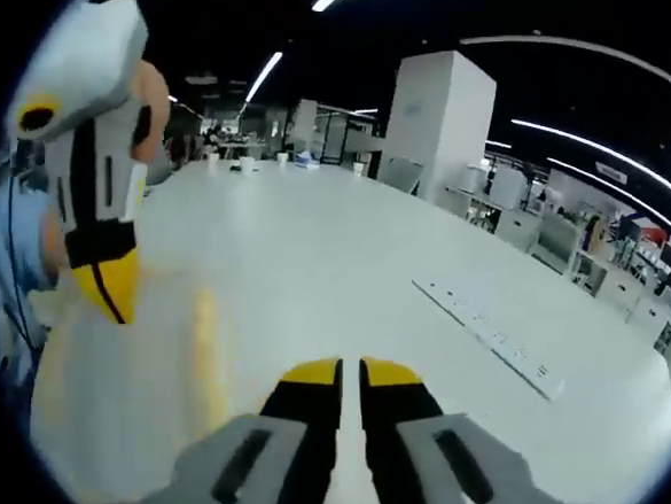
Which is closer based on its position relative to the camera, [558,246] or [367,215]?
[367,215]

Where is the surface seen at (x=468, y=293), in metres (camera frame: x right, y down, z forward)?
(0.231, 0.072, 0.371)

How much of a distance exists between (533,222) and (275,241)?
2207mm

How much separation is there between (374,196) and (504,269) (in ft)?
1.989

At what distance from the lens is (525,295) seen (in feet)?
1.272

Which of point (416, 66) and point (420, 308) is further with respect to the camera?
point (416, 66)

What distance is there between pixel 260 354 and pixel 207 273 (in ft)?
0.545

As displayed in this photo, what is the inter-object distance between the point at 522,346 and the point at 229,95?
22.227 feet

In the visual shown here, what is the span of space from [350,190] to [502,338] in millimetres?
872

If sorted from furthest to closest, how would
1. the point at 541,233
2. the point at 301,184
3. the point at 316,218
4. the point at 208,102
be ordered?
the point at 208,102 → the point at 541,233 → the point at 301,184 → the point at 316,218

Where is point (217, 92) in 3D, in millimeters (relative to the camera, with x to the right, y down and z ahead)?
(-3071, -4005, 4583)

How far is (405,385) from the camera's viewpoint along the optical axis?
0.078 meters

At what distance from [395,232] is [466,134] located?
2827mm

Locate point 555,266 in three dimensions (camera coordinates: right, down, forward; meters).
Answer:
(1.640, 0.111, 1.243)

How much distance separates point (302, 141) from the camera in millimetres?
5852

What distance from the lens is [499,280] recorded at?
1.435ft

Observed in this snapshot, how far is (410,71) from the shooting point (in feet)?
8.477

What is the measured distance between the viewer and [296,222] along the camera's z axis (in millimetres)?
559

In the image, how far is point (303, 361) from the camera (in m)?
0.214

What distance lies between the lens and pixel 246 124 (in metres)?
5.212

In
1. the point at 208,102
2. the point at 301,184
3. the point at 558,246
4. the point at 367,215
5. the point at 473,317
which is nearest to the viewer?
the point at 473,317

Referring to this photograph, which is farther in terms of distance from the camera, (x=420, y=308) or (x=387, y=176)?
(x=387, y=176)

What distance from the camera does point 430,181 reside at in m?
2.591
